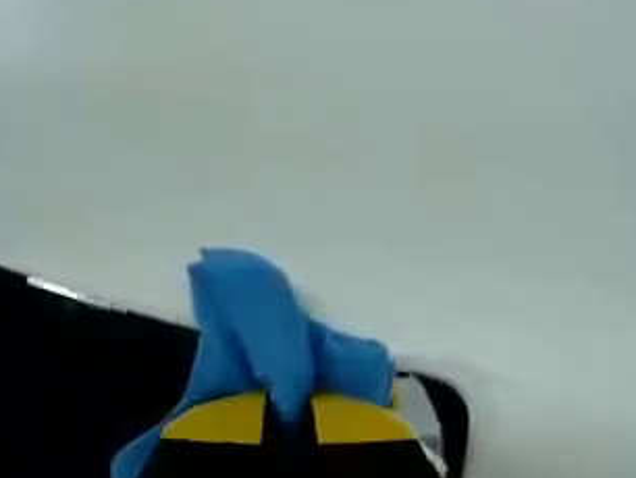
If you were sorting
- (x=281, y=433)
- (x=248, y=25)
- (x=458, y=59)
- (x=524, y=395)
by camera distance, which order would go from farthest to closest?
(x=248, y=25) > (x=458, y=59) > (x=524, y=395) > (x=281, y=433)

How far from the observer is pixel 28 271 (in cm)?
16.6

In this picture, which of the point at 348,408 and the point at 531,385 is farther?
the point at 531,385

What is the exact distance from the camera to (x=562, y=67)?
6.78 inches

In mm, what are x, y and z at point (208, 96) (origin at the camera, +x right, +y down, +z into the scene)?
(-49, -65, 189)

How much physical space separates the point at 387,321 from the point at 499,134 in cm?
8.8

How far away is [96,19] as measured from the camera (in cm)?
23.0

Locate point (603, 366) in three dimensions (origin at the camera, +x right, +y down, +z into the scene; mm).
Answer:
(102, 47, 126)

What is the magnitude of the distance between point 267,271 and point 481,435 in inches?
3.44

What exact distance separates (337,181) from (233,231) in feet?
0.14

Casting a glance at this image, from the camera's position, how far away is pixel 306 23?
0.655ft

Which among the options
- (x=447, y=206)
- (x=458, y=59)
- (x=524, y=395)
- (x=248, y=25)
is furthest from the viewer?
(x=248, y=25)

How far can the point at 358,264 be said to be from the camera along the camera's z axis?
0.499ft

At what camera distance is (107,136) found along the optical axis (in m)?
0.19

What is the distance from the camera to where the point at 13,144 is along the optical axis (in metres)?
0.20

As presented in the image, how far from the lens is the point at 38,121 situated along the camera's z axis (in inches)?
7.93

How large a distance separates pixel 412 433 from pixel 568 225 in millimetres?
103

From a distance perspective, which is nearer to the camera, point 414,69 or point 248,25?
point 414,69

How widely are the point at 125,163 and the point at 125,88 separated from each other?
4.8 centimetres

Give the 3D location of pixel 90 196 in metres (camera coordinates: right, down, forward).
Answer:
(-0.101, -0.018, 0.177)

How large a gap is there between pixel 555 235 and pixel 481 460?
8.3 centimetres

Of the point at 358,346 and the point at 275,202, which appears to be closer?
the point at 358,346

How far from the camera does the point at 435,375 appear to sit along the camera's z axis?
0.13 meters
